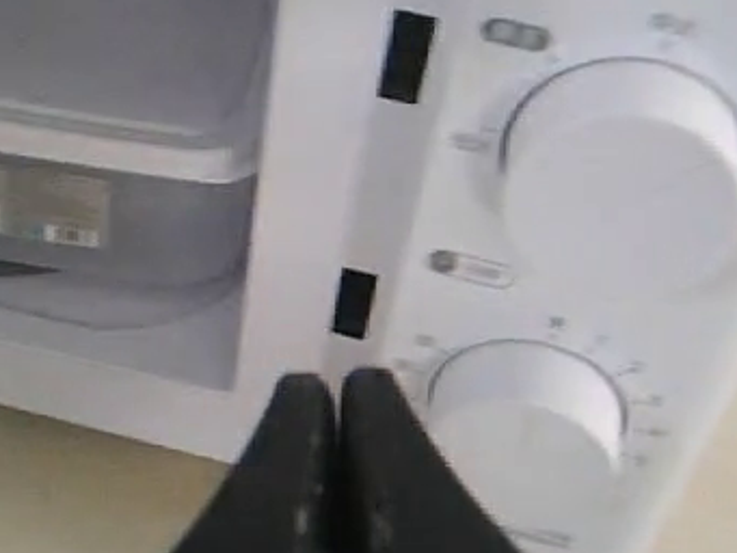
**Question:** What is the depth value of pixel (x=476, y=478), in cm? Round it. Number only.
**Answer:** 27

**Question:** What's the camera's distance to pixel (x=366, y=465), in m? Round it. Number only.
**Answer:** 0.10

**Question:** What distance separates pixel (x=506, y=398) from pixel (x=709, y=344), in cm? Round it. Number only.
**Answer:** 5

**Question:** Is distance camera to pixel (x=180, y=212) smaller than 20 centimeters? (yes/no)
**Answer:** No

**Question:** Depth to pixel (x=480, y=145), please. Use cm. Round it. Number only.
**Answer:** 22

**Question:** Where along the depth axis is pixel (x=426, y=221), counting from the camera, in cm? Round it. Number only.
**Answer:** 24

